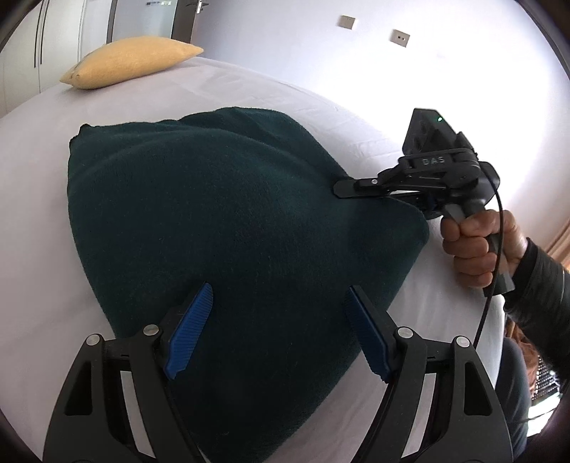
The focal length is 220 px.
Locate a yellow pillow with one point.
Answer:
(132, 61)

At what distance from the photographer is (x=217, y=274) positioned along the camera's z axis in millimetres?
125

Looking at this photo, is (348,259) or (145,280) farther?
(348,259)

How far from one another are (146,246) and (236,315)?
0.068 meters

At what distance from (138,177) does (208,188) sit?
5.4 cm

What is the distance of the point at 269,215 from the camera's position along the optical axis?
5.75 inches

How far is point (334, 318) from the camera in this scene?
127 mm

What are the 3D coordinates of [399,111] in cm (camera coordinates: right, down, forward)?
(88.9, -90.6, 128.4)

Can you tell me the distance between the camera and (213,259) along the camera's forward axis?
0.415 ft

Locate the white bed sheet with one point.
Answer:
(36, 214)

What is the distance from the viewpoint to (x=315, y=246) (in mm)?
149

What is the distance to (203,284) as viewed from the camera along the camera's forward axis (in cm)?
10.9

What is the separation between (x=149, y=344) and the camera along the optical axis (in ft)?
0.204

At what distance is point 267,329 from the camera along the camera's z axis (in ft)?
0.387

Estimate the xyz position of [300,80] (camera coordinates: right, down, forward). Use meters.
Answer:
(0.169, -1.277, 1.531)

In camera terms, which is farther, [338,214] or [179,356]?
[338,214]

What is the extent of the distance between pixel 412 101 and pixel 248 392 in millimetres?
1800

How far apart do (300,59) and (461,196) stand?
1.891 metres

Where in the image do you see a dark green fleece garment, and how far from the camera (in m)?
[221,221], 0.136 m

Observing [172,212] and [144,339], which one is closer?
[144,339]
